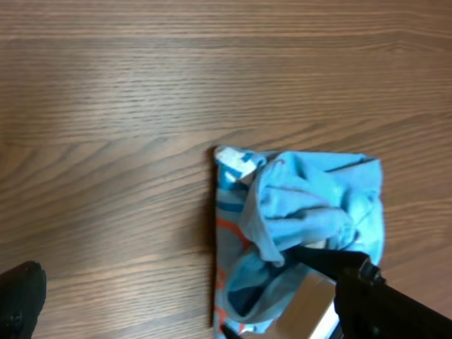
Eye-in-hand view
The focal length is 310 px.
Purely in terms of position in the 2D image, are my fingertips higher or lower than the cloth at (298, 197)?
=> In the 2D image, the fingertips appear lower than the cloth at (298, 197).
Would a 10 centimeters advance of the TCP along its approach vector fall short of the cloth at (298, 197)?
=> yes
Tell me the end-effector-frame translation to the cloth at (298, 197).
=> Move the gripper 10.3 centimeters right, 8.0 centimeters down and 18.2 centimeters forward.
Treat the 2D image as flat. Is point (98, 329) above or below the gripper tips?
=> Point (98, 329) appears below the gripper tips in the 2D image.
